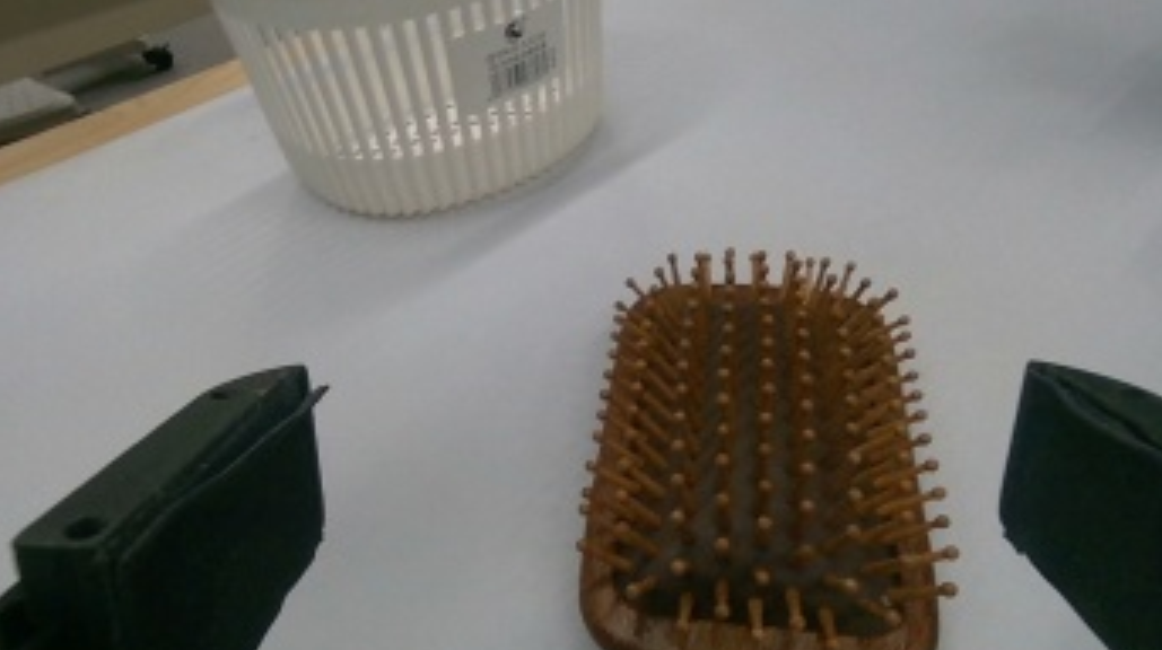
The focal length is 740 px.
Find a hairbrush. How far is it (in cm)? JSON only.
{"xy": [760, 451], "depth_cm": 16.8}
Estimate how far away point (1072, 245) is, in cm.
26.5
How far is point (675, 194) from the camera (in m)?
0.306
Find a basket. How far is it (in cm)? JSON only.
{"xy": [404, 72], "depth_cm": 25.9}
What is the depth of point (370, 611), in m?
0.189
